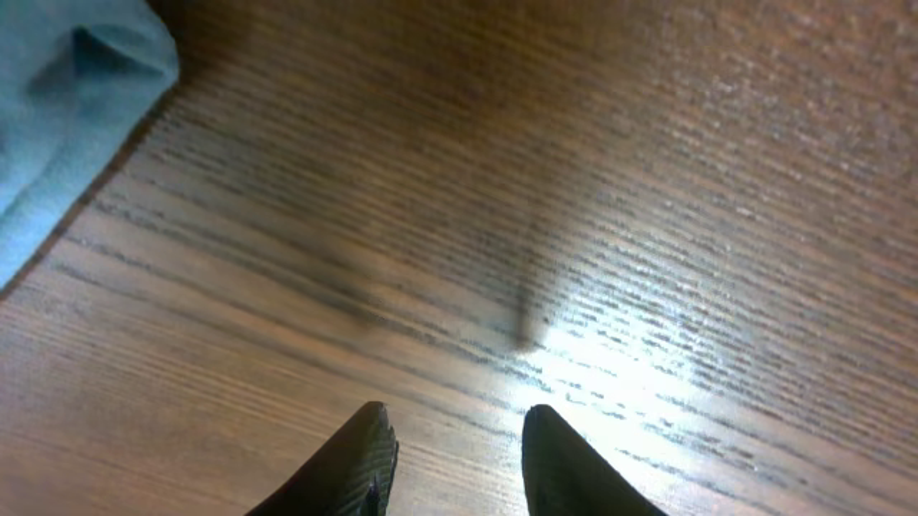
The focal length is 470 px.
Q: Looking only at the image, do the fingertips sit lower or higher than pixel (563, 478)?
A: higher
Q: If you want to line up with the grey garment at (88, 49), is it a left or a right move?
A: left
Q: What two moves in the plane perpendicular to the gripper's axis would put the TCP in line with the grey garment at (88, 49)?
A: left 2.5 inches, up 2.8 inches
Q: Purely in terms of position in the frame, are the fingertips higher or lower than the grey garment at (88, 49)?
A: lower
